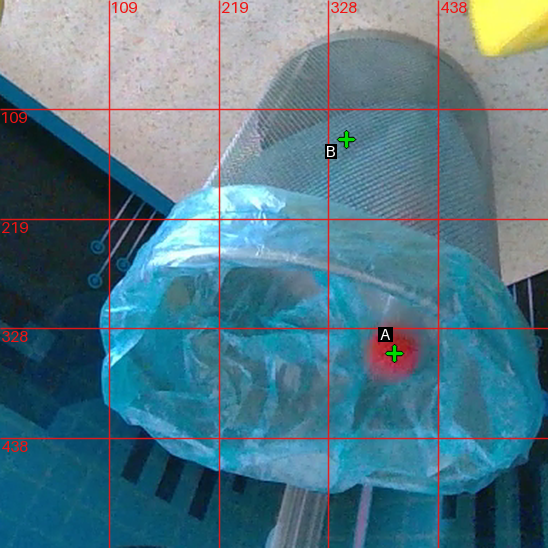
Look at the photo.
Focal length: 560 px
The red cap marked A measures 39 millimetres across.
